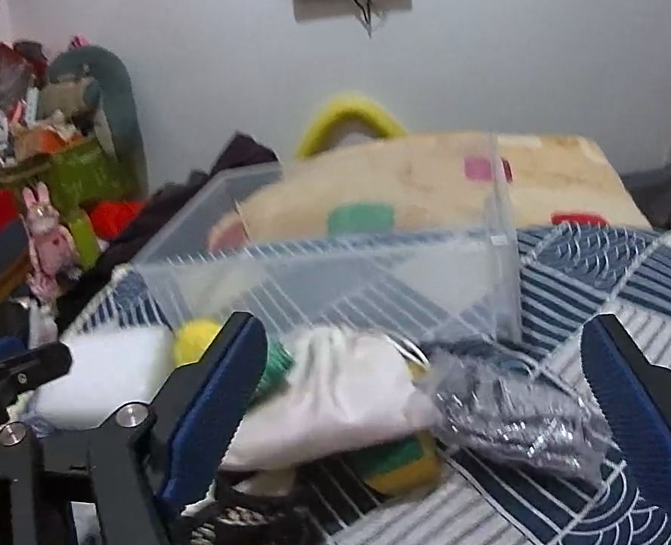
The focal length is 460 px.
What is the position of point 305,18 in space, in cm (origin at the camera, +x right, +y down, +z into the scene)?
(-13.0, -85.9, 142.7)

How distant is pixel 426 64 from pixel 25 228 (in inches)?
54.53

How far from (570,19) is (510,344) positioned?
1.480 m

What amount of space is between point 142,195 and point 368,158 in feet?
4.592

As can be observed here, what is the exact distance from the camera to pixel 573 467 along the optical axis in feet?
0.554

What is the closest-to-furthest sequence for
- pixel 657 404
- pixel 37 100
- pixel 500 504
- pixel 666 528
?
pixel 657 404
pixel 666 528
pixel 500 504
pixel 37 100

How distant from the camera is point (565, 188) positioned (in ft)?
2.300

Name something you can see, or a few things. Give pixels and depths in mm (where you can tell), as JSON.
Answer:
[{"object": "beige patterned cushion", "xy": [434, 176]}, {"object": "yellow-and-green sponge", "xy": [407, 463], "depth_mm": 199}]

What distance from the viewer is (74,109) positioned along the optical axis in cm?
152.6

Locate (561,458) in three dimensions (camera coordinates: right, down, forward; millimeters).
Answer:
(92, 83, 171)

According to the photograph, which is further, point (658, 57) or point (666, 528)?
point (658, 57)

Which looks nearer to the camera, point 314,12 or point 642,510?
point 642,510

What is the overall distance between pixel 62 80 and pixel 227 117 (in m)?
0.763

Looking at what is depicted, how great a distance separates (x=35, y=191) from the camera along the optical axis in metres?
1.039

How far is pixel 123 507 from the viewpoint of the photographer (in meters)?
0.061

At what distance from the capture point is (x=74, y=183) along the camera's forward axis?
58.26 inches

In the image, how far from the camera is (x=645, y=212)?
1.333 meters

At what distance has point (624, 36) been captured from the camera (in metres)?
1.216
